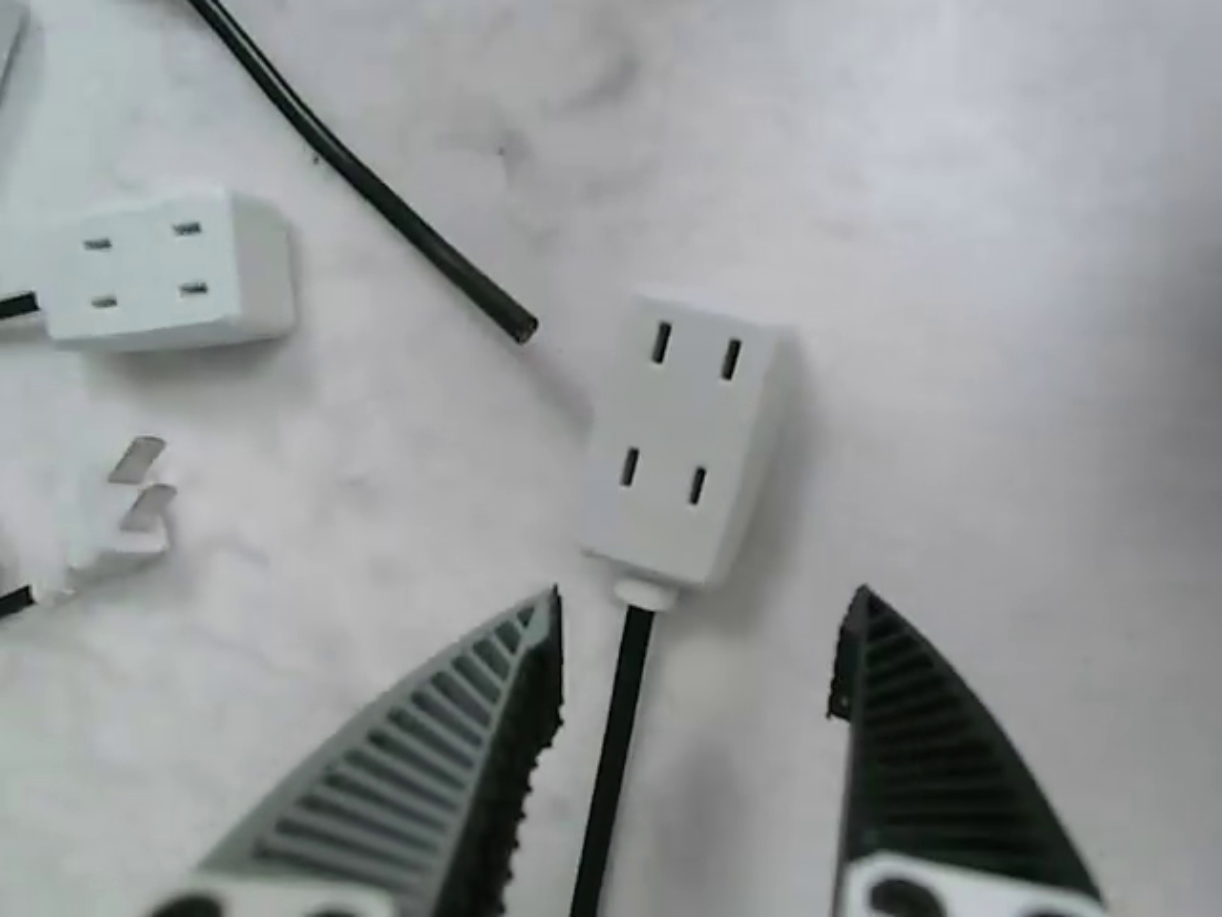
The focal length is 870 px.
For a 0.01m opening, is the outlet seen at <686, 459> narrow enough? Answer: no
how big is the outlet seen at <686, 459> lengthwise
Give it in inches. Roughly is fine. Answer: 2in
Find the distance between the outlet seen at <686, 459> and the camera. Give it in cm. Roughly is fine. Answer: 14cm
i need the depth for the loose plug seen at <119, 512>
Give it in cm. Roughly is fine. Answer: 17cm
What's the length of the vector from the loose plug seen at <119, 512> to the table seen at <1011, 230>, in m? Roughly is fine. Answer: 0.17m
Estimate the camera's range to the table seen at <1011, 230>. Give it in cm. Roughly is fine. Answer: 13cm
